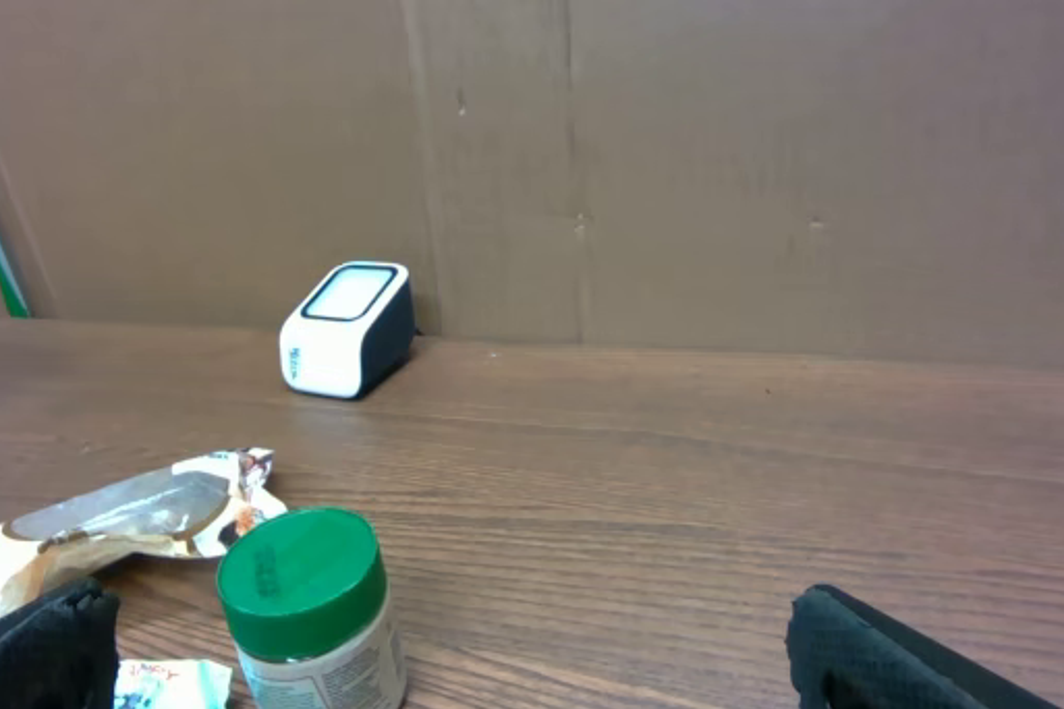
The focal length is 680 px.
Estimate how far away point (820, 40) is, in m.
0.480
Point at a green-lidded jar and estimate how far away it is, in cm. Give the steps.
Location: (301, 577)
Endpoints: (237, 647), (391, 613)
Span in the image = √((391 - 237)² + (647 - 613)²) = 158 px
Actual span ≈ 6.1 cm
Distance = focal length · actual span / span in the image = 680 · 6.1 / 158 = 26.3 cm
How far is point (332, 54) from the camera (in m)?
0.626
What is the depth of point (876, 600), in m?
0.328
